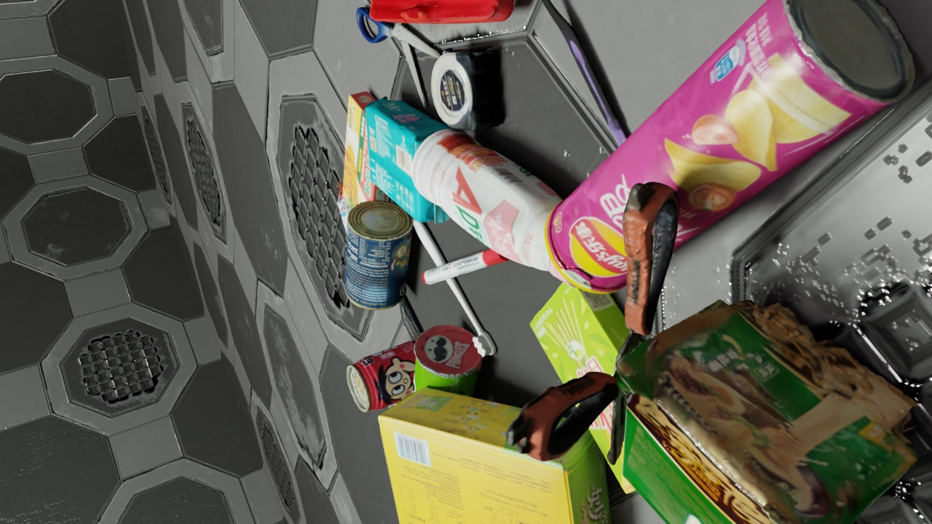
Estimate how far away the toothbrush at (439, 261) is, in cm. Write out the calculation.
Opposite edges: (417, 220), (490, 355)
Actual size across the view ≈ 16.3 cm
Apparent size = √((490 − 417)² + (355 − 220)²) = 153 px
Focal length ≈ 670 px
Distance from the camera = focal length × actual size ÷ apparent size = 670 × 16.3 ÷ 153 = 71.4 cm
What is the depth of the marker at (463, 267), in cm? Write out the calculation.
Opposite edges: (421, 279), (500, 254)
Actual size across the view ≈ 8.0 cm
Apparent size = √((500 − 421)² + (279 − 254)²) = 83 px
Distance from the camera = focal length × actual size ÷ apparent size = 670 × 8.0 ÷ 83 = 64.6 cm
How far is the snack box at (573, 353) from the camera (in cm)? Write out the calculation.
Opposite edges: (534, 315), (634, 490)
Actual size across the view ≈ 15.3 cm
Apparent size = √((634 − 534)² + (490 − 315)²) = 202 px
Distance from the camera = focal length × actual size ÷ apparent size = 670 × 15.3 ÷ 202 = 50.7 cm
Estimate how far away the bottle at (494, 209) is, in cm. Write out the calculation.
Opposite edges: (411, 162), (551, 255)
Actual size across the view ≈ 13.5 cm
Apparent size = √((551 − 411)² + (255 − 162)²) = 168 px
Distance from the camera = focal length × actual size ÷ apparent size = 670 × 13.5 ÷ 168 = 53.8 cm
